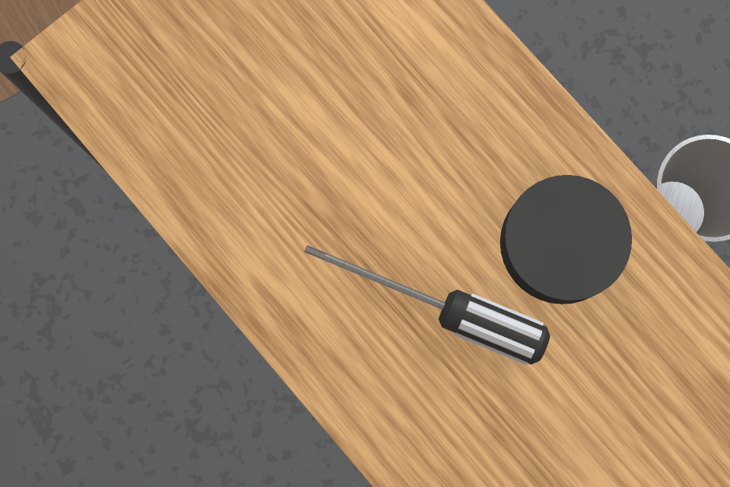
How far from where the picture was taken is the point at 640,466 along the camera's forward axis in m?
0.526

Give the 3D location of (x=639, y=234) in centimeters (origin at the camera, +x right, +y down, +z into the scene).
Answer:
(13.6, -0.4, 54.3)

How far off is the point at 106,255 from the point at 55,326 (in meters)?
0.066

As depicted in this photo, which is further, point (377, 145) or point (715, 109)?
point (715, 109)

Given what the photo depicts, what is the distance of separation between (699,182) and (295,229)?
41.5cm

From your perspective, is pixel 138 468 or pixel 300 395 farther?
pixel 138 468

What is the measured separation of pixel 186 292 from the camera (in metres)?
0.841

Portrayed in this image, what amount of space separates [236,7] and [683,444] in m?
0.309

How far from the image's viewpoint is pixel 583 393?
531mm

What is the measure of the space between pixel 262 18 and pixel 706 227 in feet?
1.401

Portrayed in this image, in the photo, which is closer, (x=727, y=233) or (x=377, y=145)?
(x=377, y=145)

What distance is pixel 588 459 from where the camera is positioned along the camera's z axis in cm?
52.6

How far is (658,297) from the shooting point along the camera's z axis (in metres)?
0.538

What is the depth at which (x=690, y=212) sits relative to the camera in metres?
0.849

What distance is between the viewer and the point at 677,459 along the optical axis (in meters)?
0.526

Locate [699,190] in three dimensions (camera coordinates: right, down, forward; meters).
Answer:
(0.257, -0.041, 0.845)

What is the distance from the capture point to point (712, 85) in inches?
34.19

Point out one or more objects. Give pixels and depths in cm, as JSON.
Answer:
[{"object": "cup", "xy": [699, 184], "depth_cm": 84.0}]
